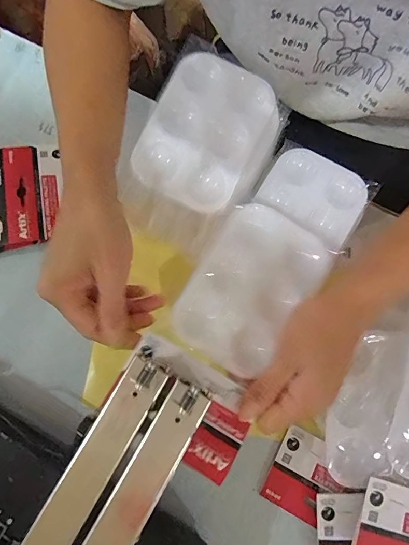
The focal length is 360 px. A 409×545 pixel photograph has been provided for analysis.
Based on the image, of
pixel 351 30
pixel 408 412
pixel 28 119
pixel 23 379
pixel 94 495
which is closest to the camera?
pixel 94 495

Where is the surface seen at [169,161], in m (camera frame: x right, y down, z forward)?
(-0.028, -0.089, 0.282)

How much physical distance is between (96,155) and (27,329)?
182mm

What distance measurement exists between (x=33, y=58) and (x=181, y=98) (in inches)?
9.12

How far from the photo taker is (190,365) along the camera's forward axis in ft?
0.874

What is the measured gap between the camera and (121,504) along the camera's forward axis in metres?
0.213

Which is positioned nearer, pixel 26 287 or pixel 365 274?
pixel 365 274

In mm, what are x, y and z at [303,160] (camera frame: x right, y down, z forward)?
(90, -103, 322)

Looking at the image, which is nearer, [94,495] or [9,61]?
[94,495]

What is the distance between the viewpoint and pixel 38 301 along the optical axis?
0.344m

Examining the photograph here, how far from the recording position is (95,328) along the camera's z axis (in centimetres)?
25.6

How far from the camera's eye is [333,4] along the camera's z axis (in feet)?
0.786

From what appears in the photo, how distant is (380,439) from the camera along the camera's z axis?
0.932 feet

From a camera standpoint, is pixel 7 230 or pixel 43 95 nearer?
pixel 7 230

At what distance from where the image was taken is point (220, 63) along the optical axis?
29.1 cm

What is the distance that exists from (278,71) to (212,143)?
8.6cm

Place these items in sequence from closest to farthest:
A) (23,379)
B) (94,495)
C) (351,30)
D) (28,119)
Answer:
(94,495) < (351,30) < (23,379) < (28,119)

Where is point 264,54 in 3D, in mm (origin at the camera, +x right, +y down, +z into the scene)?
(49, -177, 285)

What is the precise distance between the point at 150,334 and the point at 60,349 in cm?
11.7

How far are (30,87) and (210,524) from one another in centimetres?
47.3

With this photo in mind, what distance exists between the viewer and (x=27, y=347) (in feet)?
1.098

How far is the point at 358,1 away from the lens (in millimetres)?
234
